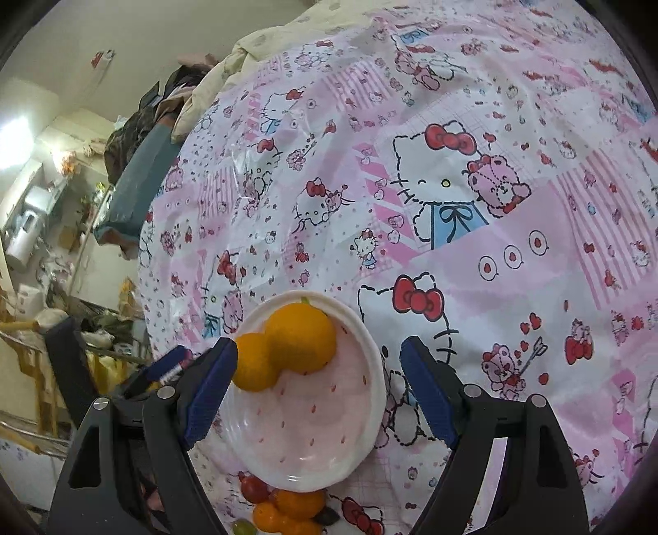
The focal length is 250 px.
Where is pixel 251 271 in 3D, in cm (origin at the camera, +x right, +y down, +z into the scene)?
(-8.5, -0.4, 31.1)

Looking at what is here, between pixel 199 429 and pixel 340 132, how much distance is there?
1.036ft

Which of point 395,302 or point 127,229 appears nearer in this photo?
point 395,302

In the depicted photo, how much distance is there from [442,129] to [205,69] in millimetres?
1190

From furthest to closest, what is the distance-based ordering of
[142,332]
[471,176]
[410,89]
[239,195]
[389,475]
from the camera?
[142,332], [239,195], [410,89], [471,176], [389,475]

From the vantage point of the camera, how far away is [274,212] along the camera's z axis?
1.012 ft

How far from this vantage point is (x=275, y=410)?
0.793 ft

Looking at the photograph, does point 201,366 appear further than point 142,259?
No

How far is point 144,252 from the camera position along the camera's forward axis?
0.43 meters

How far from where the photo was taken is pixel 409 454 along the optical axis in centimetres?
14.5

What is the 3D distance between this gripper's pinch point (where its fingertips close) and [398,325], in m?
0.08

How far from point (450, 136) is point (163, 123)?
2.714ft

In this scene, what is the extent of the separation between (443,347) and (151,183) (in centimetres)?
66.4

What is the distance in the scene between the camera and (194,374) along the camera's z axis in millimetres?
81

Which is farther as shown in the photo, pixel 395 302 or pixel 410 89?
pixel 410 89

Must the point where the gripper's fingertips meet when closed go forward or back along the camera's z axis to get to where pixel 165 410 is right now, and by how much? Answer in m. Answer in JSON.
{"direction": "back", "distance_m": 0.068}

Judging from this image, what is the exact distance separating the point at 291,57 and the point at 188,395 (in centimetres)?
65.2

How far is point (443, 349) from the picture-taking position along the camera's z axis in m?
0.16

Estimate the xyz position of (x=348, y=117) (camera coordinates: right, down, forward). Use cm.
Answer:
(3.8, -20.0, 27.7)

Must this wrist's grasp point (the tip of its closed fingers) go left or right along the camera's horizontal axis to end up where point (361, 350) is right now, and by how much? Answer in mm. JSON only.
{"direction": "right", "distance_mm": 34}

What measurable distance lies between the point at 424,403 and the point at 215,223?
1.392 ft

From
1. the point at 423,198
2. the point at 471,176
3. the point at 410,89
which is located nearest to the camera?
the point at 471,176

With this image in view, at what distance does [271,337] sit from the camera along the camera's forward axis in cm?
21.2

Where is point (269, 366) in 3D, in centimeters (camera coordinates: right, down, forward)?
(-4.6, 8.6, 22.5)

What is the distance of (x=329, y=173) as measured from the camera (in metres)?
0.28

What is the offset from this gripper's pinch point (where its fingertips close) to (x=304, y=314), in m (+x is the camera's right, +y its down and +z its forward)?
(-0.013, -0.004, 0.077)

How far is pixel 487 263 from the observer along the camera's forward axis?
0.15 metres
